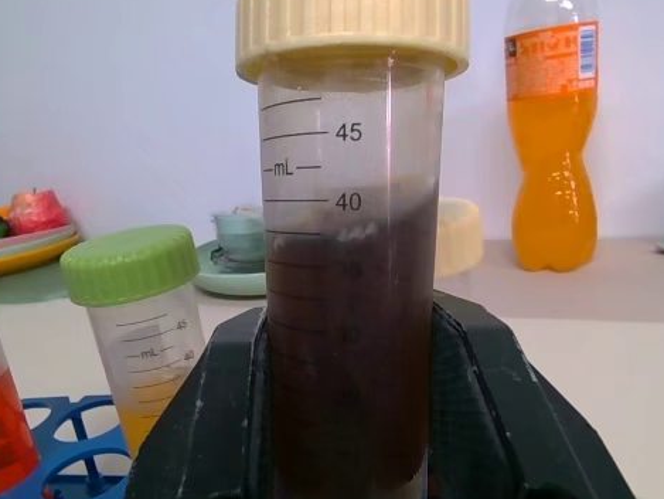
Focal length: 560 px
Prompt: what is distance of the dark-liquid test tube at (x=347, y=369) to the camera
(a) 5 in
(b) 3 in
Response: b

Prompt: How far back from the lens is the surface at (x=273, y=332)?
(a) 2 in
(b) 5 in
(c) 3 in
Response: c

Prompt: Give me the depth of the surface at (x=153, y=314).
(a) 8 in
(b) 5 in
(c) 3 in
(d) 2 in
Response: b

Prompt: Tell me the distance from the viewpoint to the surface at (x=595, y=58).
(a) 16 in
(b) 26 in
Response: a

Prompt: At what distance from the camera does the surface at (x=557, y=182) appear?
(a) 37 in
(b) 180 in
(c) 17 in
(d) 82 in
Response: c

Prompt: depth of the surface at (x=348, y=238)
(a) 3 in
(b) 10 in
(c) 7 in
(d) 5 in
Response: a

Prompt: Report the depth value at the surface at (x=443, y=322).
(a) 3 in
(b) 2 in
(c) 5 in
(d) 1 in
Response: a

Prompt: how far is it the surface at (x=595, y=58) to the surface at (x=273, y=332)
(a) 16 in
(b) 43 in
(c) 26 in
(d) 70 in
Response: a

